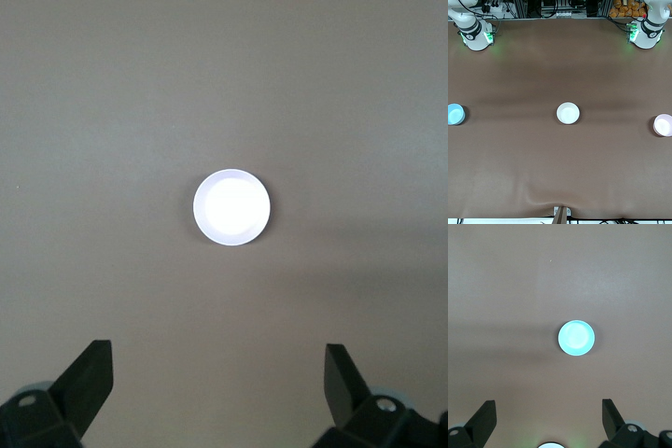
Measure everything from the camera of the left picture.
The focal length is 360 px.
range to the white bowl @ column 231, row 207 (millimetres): 604
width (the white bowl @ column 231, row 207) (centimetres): 12.5
